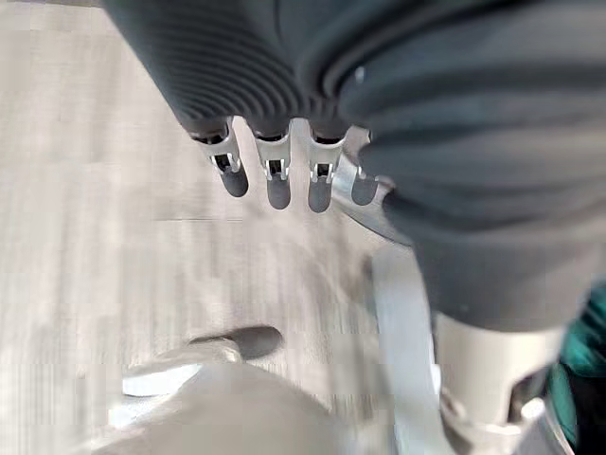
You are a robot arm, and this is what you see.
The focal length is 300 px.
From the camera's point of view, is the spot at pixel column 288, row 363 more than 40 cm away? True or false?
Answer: True
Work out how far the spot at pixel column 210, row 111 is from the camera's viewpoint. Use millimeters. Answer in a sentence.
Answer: The depth of the spot at pixel column 210, row 111 is 98 mm.
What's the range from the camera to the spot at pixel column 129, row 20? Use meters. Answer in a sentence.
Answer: The spot at pixel column 129, row 20 lies at roughly 0.065 m from the camera.
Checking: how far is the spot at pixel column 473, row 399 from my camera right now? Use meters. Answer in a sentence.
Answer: The z-distance from the camera to the spot at pixel column 473, row 399 is 0.080 m.
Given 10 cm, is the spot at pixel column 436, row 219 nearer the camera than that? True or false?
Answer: True
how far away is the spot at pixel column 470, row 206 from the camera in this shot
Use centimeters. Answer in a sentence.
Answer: Relative to the camera, the spot at pixel column 470, row 206 sits at a depth of 6.1 cm.
